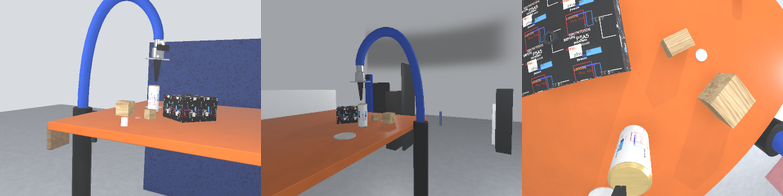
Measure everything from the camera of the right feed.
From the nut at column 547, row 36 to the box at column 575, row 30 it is 0.04 metres.
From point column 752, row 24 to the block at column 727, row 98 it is 0.19 metres.
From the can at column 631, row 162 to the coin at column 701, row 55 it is 0.21 metres.
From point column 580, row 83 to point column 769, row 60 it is 0.39 metres.
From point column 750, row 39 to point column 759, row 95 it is 0.12 metres.
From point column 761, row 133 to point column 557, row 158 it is 0.47 metres.
